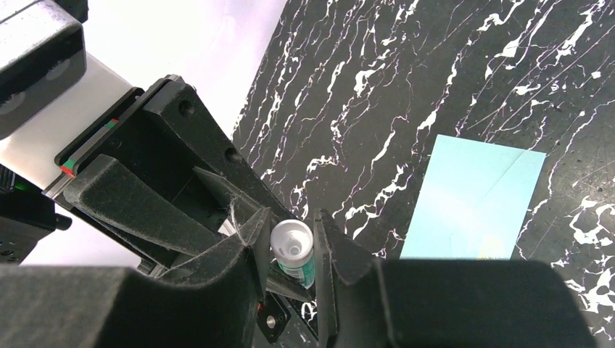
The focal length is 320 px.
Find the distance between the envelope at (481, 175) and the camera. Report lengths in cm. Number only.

33.9

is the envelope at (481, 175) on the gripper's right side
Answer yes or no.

Yes.

